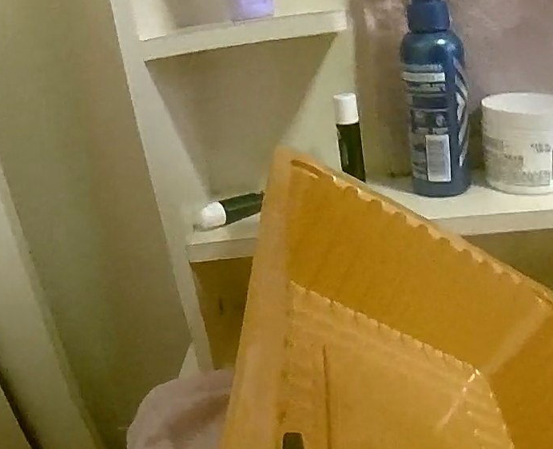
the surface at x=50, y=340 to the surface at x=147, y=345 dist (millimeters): 93
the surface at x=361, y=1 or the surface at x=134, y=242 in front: surface at x=361, y=1
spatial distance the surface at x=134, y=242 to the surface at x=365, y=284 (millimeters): 234
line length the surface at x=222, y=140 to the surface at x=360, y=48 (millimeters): 122
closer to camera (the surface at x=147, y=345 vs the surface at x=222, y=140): surface at x=222, y=140
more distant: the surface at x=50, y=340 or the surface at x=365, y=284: surface at x=50, y=340
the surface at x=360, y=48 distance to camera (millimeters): 404
